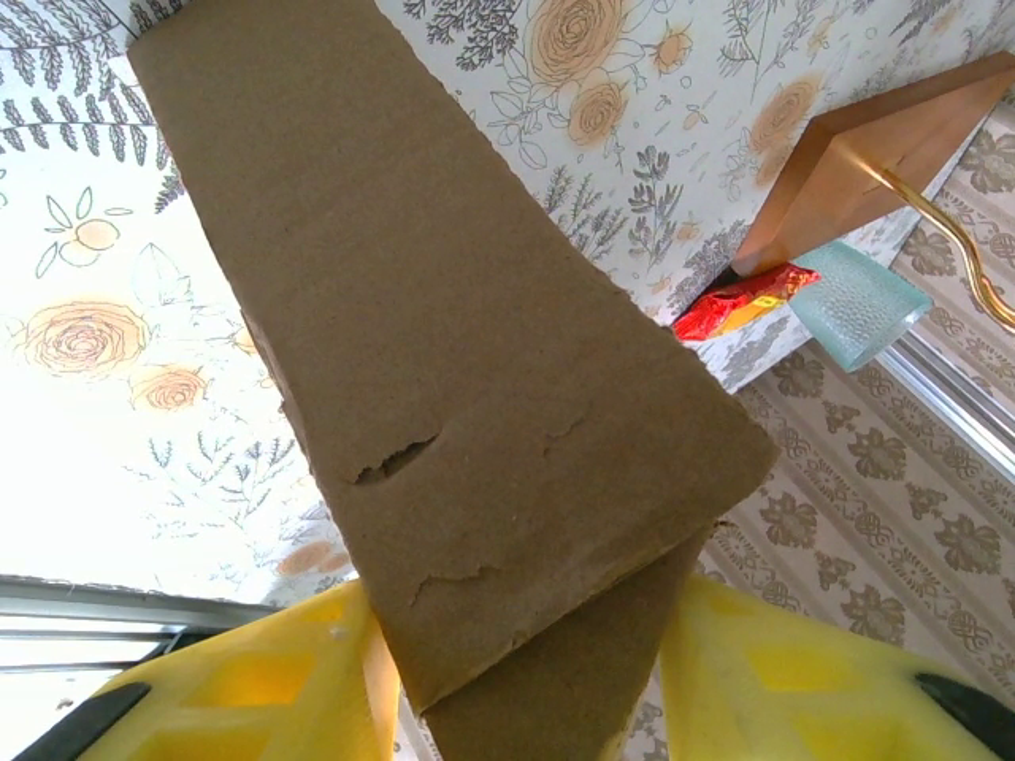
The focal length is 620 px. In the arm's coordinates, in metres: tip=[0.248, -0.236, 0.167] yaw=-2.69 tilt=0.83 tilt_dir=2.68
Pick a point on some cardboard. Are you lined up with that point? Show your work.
Cardboard: at (516, 443)
Going straight down, the gripper lands at: (178, 79)
Offset right in the picture ≈ 0.010 m
Offset up in the picture ≈ 0.020 m (measured parallel to the ground, though from here the point appears below the landing spot)
Picture right, in the arm's axes = (cos(yaw), sin(yaw)) = (cos(-2.69), sin(-2.69)) = (-0.900, -0.436)
Picture up, in the arm's axes = (-sin(yaw), cos(yaw)) = (0.436, -0.900)
Move = offset right * picture right + offset up * picture up = 0.010 * (-0.900, -0.436) + 0.020 * (0.436, -0.900) = (0.000, -0.022) m
Target = tip + move = (0.248, -0.236) + (0.000, -0.022) = (0.248, -0.258) m
Distance to move = sqrt(0.000^2 + (-0.022)^2) = 0.022 m
Lined up (within 0.02 m)? 0.022 >= 0.02, so no
